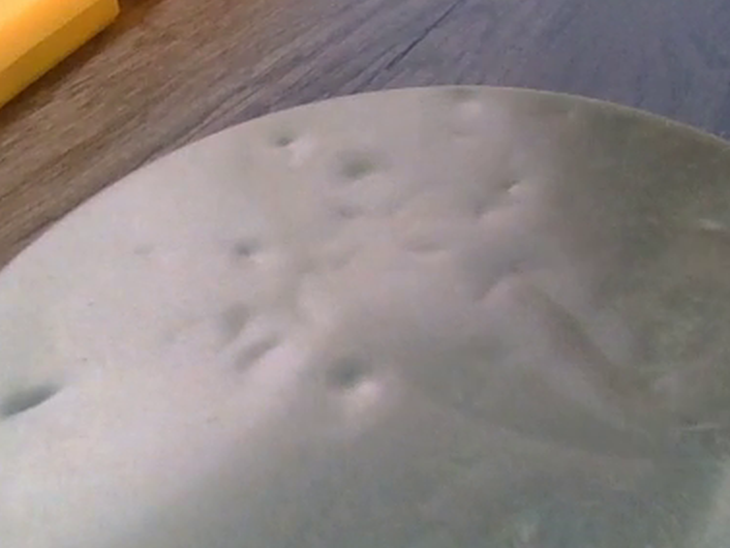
> What is the distance between the camera and point (x=401, y=45)?
(A) 25.0 cm
(B) 96.8 cm
(C) 49.2 cm
A
> Please estimate how far point (x=626, y=41) lies from point (x=401, y=45).
(A) 7.4 cm
(B) 4.5 cm
A
> Is point (x=345, y=2) less than 21 cm out from the lens?
(A) Yes
(B) No
B
> So how far away from us is point (x=394, y=74) in this picture?
(A) 69.3 cm
(B) 40.4 cm
(C) 23.5 cm
(D) 13.7 cm
C
> Depth reading at point (x=179, y=80)?
(A) 12.2 cm
(B) 3.2 cm
(C) 6.2 cm
(D) 23.9 cm
D
> How far is point (x=124, y=91) to point (x=179, y=80)? (in cm)
1.6 cm
